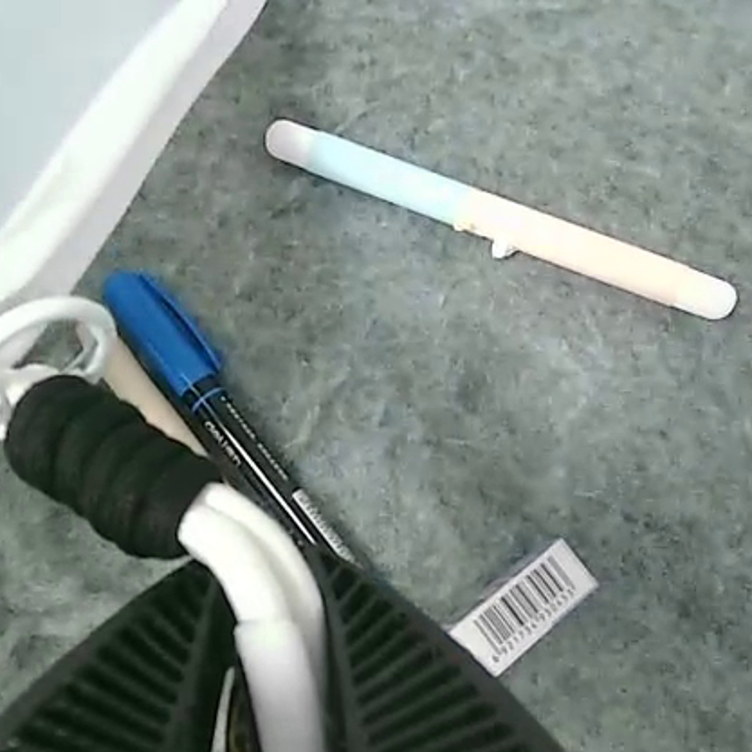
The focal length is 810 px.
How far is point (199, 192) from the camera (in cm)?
24.6
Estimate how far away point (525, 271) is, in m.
0.239
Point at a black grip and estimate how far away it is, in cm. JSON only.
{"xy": [119, 473], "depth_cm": 11.5}
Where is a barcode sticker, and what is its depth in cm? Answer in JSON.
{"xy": [523, 605], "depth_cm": 20.1}
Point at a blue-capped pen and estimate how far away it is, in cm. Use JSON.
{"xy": [172, 345], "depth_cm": 22.6}
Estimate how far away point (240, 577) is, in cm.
11.2
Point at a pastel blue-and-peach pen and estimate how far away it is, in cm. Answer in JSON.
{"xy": [502, 220], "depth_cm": 23.6}
